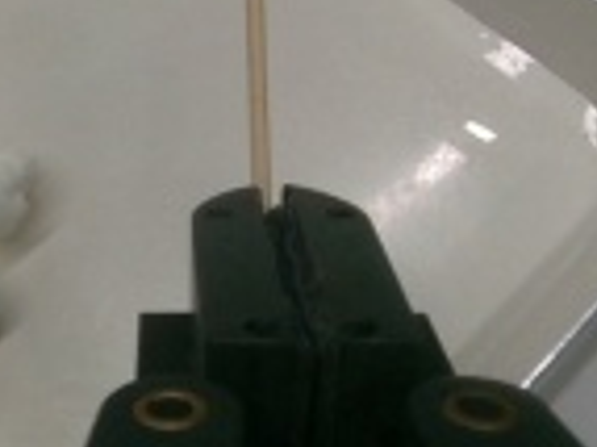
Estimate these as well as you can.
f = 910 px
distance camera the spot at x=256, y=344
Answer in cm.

Around 8.0 centimeters.

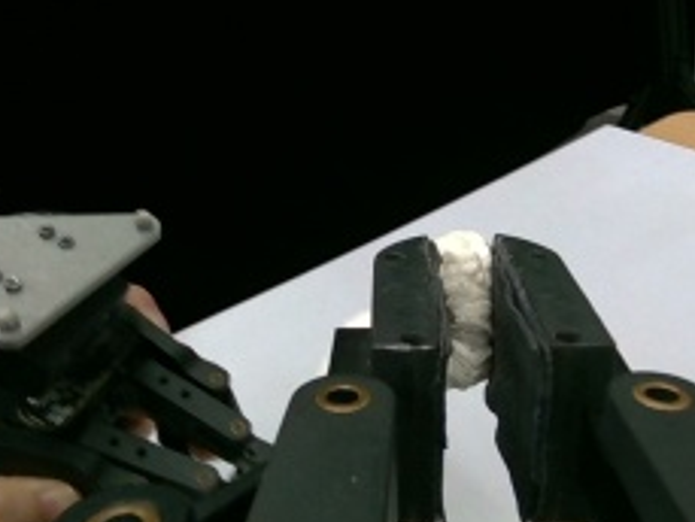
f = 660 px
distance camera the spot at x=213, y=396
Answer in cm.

Around 24.9 centimeters.

